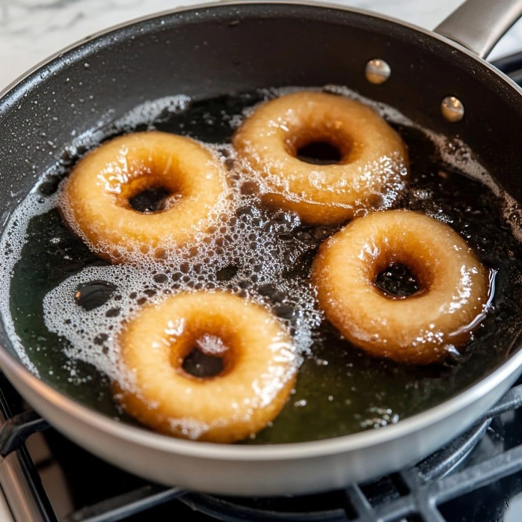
I'm trying to figure out if the spot at pixel (466,96) or the fried donut near (219,393) is closer to the camera. Which?
Answer:
the fried donut near (219,393)
Report the depth value at the spot at pixel (451,324). No need to be exact.
Answer:
~49 cm
In the actual world, the fried donut near (219,393) is how far from the spot at pixel (451,324)? No need to be exact.
Answer:
~12 cm
Length of the straight line joining the spot at pixel (466,96) and the spot at pixel (179,337)? No need to be exact.
Answer:
~22 cm
In this picture, how far from the camera is the spot at pixel (140,313)? No need to be exact.
Answer:
~50 cm
